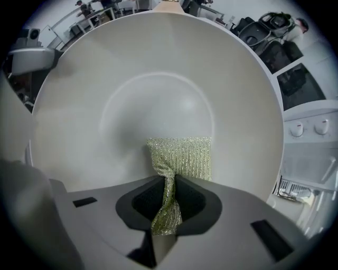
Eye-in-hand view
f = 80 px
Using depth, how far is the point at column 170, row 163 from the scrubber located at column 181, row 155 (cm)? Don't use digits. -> Two centimetres
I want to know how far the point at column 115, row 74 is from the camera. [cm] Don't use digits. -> Eleven centimetres
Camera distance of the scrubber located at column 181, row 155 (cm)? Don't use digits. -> Eleven centimetres
